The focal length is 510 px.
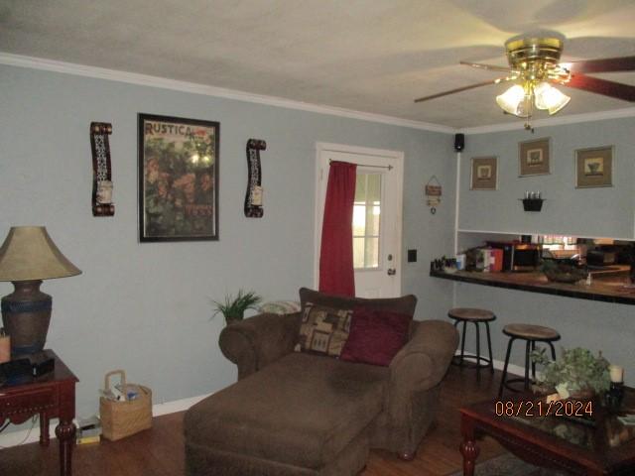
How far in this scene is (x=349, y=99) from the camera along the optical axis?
13.0 ft

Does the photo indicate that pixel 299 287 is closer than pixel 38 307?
No

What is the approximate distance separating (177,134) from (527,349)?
3.02m

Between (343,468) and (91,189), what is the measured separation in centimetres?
227

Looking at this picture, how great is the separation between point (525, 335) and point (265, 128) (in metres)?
2.50

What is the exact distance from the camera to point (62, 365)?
2.77 metres

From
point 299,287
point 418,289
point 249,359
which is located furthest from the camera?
point 418,289

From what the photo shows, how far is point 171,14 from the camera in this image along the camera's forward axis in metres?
2.31

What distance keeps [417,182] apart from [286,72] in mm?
2199

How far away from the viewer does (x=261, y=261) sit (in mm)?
4035

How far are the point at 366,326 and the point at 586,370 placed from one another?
1.29 metres

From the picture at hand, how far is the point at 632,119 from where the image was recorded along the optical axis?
4066 millimetres

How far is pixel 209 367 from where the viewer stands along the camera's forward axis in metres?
3.85

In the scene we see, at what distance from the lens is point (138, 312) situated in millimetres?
3492

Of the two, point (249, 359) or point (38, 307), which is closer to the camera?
point (38, 307)

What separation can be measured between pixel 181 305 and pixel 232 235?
2.11 feet

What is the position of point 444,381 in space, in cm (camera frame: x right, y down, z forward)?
(112, 126, 449)

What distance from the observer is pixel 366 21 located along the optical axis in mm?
2348

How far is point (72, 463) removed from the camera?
293 cm

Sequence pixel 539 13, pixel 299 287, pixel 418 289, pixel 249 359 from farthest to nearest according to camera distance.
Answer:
1. pixel 418 289
2. pixel 299 287
3. pixel 249 359
4. pixel 539 13

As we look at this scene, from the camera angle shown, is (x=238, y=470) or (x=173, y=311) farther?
(x=173, y=311)

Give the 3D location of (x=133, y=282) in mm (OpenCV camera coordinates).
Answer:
(-1246, 299, 3461)

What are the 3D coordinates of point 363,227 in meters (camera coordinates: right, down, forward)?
(0.43, -0.10, 4.71)
